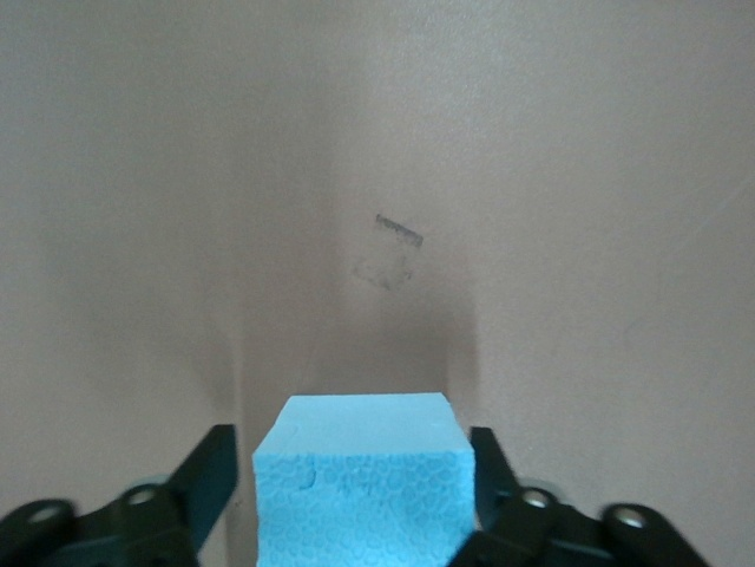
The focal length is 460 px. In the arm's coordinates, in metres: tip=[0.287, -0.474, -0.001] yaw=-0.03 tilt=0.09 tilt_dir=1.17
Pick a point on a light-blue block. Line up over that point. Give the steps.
Light-blue block: at (366, 477)
Spot straight below the gripper: (352, 461)
Offset right in the image ≈ 0.006 m
Offset up in the image ≈ 0.015 m (as if seen from straight overhead; perspective puts the point's pixel below the landing spot)
Image right, in the arm's axes = (cos(yaw), sin(yaw)) = (cos(-0.03), sin(-0.03)) = (1.000, -0.030)
Image up, in the arm's axes = (-sin(yaw), cos(yaw)) = (0.030, 1.000)
Move = offset right × image right + offset up × image up = 0.006 × (1.000, -0.030) + 0.015 × (0.030, 1.000) = (0.006, 0.015) m
Target = tip + move = (0.287, -0.474) + (0.006, 0.015) = (0.293, -0.459) m
Distance to move = √(0.006² + 0.015²) = 0.016 m
Lined up before moving (within 0.02 m)? 0.016 < 0.02, so yes
